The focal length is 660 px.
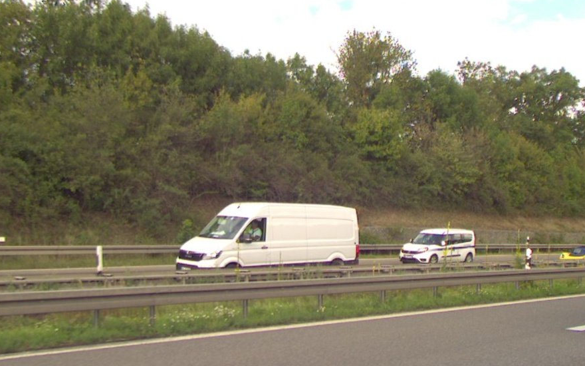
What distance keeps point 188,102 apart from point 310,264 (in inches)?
727

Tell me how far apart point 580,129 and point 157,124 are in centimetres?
6209

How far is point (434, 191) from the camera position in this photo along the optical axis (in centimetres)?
4980

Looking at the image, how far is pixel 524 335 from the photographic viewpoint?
1030cm

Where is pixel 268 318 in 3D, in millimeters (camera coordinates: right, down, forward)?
(-439, 2346, 11715)

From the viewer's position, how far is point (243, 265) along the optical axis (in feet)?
58.0

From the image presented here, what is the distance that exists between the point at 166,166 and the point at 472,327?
71.8ft

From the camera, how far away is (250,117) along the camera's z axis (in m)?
38.2

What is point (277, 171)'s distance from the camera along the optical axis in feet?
121

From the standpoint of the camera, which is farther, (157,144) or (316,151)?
(316,151)

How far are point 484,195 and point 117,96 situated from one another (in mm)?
32737

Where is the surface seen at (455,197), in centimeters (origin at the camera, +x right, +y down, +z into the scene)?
(1244, 116, 5127)

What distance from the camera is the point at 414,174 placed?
4839 centimetres

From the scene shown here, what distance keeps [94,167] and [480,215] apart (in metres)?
33.3

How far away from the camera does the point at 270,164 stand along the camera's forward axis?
36800 millimetres

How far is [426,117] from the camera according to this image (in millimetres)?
53374

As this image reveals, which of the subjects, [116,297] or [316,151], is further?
[316,151]

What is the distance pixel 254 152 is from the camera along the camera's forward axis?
3643cm

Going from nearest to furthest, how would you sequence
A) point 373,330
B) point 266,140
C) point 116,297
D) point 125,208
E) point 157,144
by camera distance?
point 116,297, point 373,330, point 125,208, point 157,144, point 266,140

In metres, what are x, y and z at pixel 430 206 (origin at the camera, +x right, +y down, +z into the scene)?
(10.00, 1.69, 48.63)

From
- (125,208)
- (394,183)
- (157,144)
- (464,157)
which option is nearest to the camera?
(125,208)

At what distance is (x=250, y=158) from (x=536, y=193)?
34.1 metres
